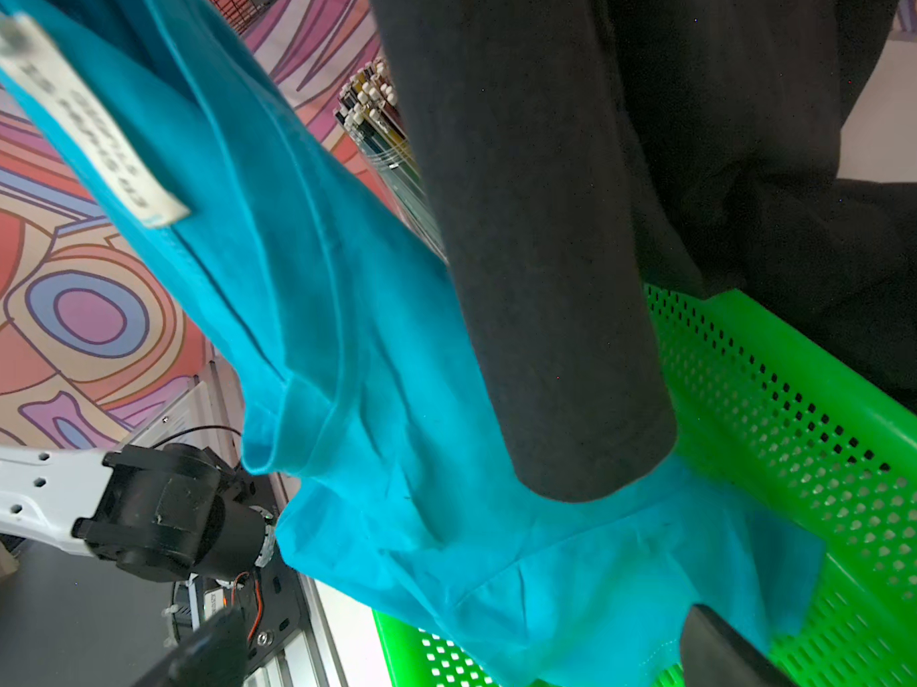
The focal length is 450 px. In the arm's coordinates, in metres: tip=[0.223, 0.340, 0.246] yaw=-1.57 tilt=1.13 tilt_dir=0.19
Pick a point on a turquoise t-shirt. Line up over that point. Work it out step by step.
Turquoise t-shirt: at (561, 589)
Spot straight below the gripper: (591, 683)
Offset right in the picture ≈ 0.003 m
Offset up in the picture ≈ 0.025 m
Picture right, in the arm's axes = (cos(yaw), sin(yaw)) = (cos(-1.57), sin(-1.57)) = (0.001, -1.000)
Picture up, in the arm's axes = (-sin(yaw), cos(yaw)) = (1.000, 0.001)
Move = offset right × picture right + offset up × picture up = 0.003 × (0.001, -1.000) + 0.025 × (1.000, 0.001) = (0.025, -0.003) m
Goal = tip + move = (0.223, 0.340) + (0.025, -0.003) = (0.248, 0.337) m
Length of the move = √(0.025² + (-0.003)²) = 0.025 m
Already lined up (within 0.02 m)? 0.025 ≥ 0.02, so no
